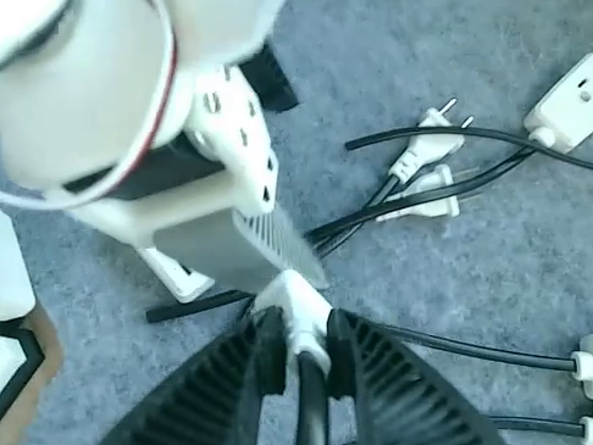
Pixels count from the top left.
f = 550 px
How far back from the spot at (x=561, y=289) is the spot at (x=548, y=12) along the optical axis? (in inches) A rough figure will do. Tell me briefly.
The spot at (x=548, y=12) sits 2 inches further back.

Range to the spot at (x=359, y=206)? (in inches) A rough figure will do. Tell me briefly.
It's 10 inches away.

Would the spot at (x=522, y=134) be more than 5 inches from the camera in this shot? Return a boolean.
true

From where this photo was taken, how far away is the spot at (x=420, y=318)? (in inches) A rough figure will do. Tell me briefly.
Roughly 9 inches from the viewpoint.

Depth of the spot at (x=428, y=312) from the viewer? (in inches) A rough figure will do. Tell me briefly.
Close to 10 inches.

